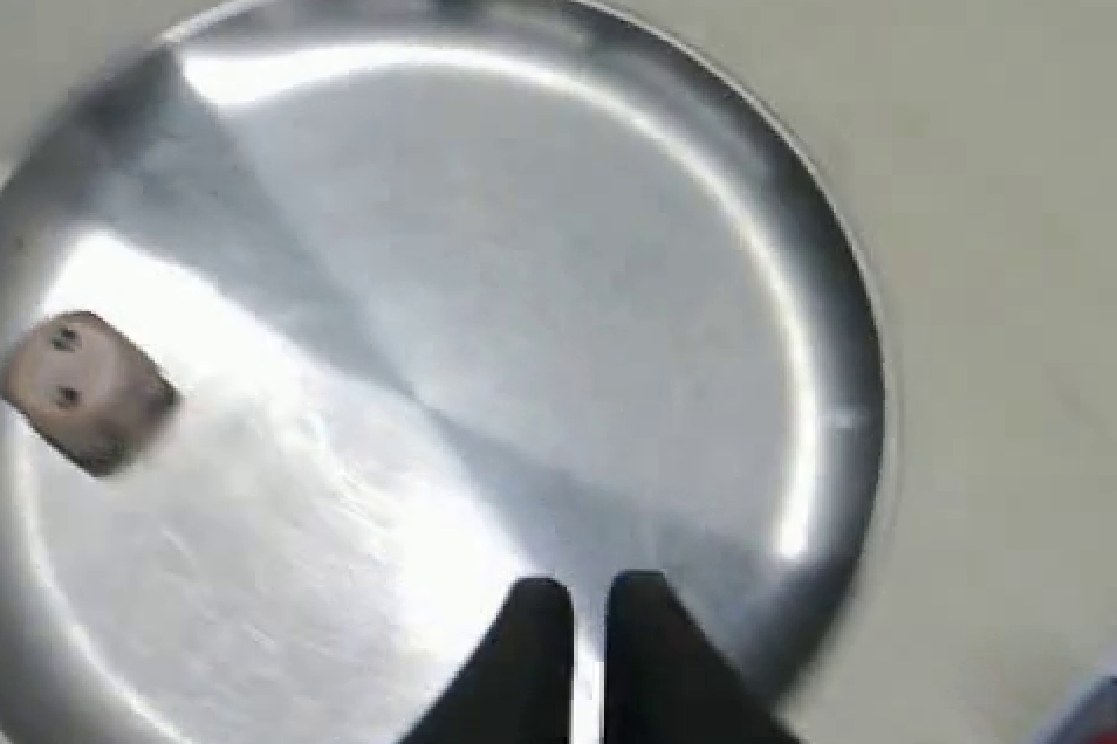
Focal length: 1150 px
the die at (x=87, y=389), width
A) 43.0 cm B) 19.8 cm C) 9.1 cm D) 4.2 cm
D
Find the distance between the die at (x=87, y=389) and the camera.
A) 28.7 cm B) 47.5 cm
A
